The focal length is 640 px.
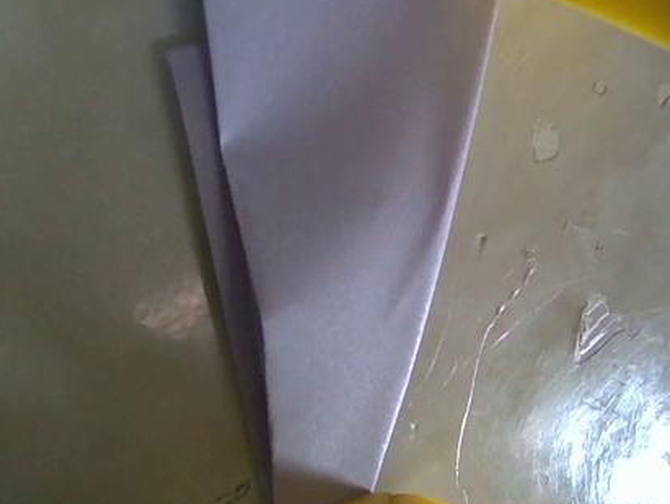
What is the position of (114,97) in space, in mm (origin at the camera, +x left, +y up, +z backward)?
(19, 14, -59)

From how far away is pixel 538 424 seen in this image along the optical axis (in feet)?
0.377

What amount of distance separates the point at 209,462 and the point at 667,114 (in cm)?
10.6

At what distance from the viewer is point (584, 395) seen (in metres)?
0.124

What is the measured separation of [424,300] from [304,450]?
2.6 centimetres

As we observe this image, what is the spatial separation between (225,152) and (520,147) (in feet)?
0.160

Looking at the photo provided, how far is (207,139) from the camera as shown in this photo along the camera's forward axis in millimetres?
65

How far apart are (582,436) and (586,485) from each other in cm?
1.4

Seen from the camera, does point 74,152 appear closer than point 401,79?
Yes

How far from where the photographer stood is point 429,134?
0.083 m

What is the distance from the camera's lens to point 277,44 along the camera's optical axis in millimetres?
67

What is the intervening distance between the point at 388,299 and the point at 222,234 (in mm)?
26

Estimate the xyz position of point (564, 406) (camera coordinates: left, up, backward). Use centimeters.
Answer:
(-4.5, -3.0, -12.0)

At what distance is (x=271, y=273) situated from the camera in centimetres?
7.2

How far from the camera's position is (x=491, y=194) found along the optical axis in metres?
0.093

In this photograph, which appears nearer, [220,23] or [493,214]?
[220,23]

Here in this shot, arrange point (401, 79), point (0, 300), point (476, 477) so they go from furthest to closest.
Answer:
point (476, 477) > point (401, 79) > point (0, 300)

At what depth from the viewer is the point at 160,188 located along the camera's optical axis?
63 millimetres

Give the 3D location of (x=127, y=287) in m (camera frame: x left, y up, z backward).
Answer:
(0.020, -0.003, -0.063)

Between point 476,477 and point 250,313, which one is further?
point 476,477

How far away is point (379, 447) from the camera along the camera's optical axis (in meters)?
0.089

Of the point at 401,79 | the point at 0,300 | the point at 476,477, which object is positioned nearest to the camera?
the point at 0,300
